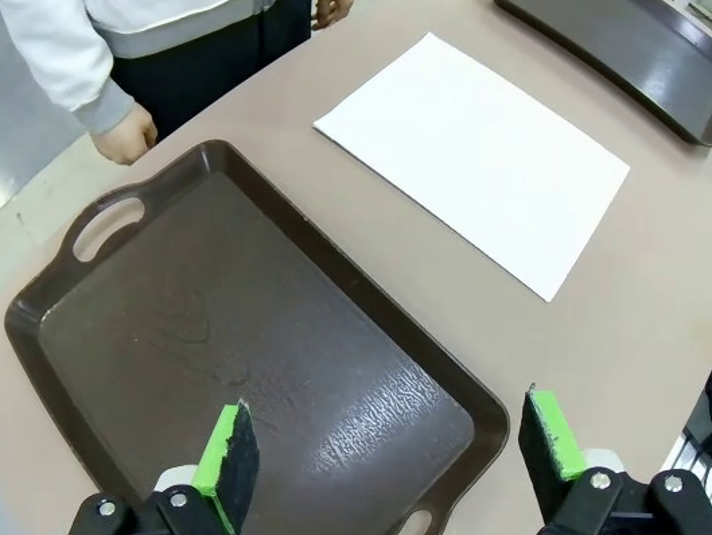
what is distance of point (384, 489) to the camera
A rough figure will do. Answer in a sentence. Point (384, 489) has a depth from the camera of 36 centimeters.
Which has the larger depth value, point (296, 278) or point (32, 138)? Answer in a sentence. Comparing how far point (296, 278) and point (32, 138) are from the camera, the farther is point (32, 138).
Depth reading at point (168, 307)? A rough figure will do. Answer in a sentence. As far as I can tell, point (168, 307) is 41 centimeters from the camera.
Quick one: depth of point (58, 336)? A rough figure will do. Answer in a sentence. The estimated depth of point (58, 336) from the camera is 39 centimeters.
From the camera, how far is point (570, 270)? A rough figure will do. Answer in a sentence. Point (570, 270) lies at roughly 44 centimeters from the camera.
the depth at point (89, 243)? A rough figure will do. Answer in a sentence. Along the camera's viewing axis, point (89, 243) is 43 centimeters out.
